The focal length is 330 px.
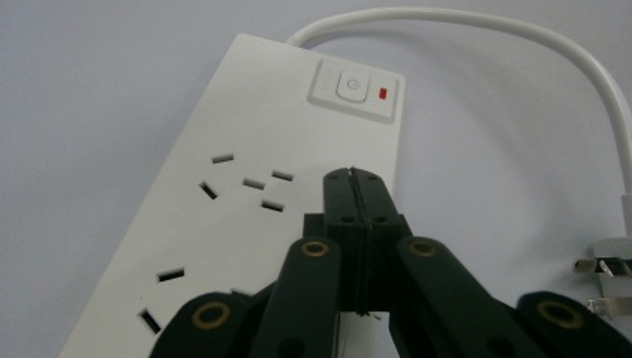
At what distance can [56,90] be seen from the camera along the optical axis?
0.154m

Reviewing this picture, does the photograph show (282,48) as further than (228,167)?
Yes

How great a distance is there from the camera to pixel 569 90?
0.196 metres

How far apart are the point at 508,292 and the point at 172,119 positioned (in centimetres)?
16.8

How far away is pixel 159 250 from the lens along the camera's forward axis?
10.2 cm

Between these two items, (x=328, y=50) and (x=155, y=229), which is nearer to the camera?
(x=155, y=229)

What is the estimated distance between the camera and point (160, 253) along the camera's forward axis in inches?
4.01

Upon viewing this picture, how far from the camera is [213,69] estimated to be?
0.562ft

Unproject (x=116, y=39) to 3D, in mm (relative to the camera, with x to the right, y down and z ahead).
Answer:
(-108, -75, 173)

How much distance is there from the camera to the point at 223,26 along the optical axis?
18.8 cm

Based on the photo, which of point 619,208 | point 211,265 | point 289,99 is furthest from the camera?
point 619,208

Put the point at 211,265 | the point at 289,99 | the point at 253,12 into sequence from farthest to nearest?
the point at 253,12, the point at 289,99, the point at 211,265

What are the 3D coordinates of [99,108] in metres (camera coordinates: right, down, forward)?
(-0.103, -0.033, 0.152)

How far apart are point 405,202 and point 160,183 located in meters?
0.101

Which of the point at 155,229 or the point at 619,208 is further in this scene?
the point at 619,208

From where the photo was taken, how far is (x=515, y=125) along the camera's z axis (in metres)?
0.178

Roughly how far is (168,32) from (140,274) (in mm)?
142

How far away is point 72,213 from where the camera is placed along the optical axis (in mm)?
128

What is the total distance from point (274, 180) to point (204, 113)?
0.041 meters

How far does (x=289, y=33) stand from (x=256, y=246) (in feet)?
0.450

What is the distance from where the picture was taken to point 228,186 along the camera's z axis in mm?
115

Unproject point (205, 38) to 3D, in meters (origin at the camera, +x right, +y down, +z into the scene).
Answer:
(-0.062, -0.079, 0.181)

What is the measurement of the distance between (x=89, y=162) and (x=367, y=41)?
161mm
